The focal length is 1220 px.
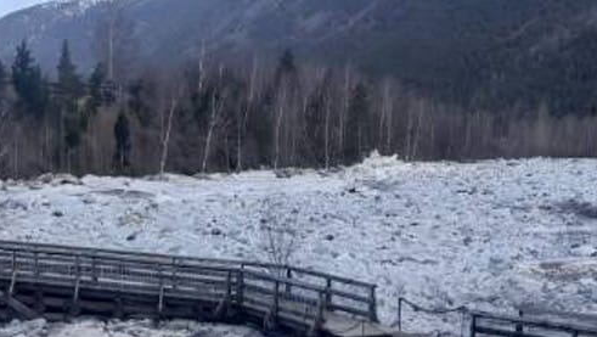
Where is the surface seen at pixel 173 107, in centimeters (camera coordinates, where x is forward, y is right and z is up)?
(5774, -596, 289)

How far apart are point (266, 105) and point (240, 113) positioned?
12.9 ft

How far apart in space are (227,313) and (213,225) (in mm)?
15922

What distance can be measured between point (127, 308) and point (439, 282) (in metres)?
9.04

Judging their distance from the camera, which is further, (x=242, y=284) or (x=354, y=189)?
(x=354, y=189)

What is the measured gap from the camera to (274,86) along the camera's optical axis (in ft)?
233

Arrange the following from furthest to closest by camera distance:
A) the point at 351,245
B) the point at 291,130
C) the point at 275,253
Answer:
the point at 291,130, the point at 351,245, the point at 275,253

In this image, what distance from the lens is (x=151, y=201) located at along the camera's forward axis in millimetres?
44426

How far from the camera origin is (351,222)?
4179 cm

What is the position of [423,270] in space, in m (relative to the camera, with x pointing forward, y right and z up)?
(32.15, 3.27, -2.69)

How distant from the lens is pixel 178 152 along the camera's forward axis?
62.1 metres

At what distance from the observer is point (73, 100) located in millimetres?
62513

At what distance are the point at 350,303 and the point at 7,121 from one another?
115ft

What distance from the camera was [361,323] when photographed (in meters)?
22.4

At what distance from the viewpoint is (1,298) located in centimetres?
2455

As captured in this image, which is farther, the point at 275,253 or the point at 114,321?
the point at 275,253

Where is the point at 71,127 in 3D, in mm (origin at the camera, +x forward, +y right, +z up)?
(59483, -11216, 2054)

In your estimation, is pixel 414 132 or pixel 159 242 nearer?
pixel 159 242

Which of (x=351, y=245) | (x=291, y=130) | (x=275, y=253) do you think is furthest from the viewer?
(x=291, y=130)

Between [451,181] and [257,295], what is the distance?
30.9 metres

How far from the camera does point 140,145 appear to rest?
61333 millimetres

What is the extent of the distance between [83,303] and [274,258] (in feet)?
23.8

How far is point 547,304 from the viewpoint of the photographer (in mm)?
27105
